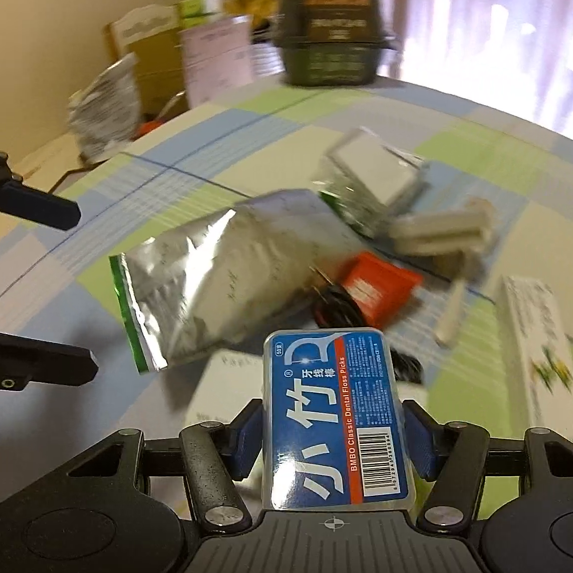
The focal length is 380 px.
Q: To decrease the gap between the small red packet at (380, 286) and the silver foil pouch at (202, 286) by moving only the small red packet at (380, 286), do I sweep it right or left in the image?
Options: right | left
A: left
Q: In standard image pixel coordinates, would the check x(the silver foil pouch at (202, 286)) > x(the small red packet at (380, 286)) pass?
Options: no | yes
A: no
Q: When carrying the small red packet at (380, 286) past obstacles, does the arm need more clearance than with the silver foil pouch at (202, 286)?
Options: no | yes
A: no
